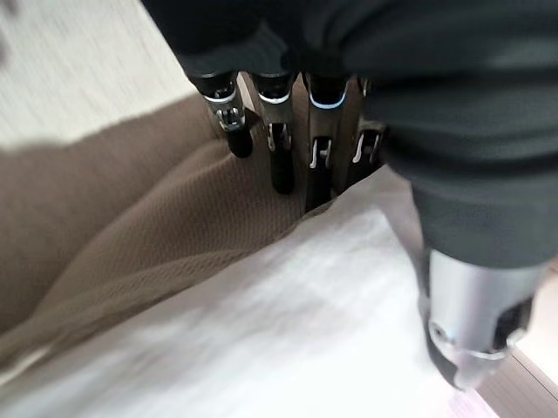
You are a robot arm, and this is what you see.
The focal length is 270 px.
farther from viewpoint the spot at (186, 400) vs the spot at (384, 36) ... the spot at (186, 400)
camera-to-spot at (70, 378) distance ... 7.4 cm
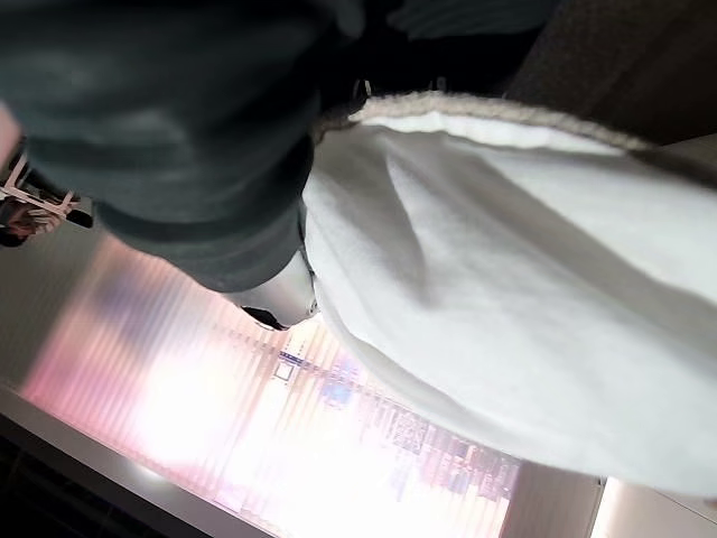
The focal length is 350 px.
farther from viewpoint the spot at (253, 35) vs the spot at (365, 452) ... the spot at (365, 452)
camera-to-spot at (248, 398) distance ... 159.2 cm
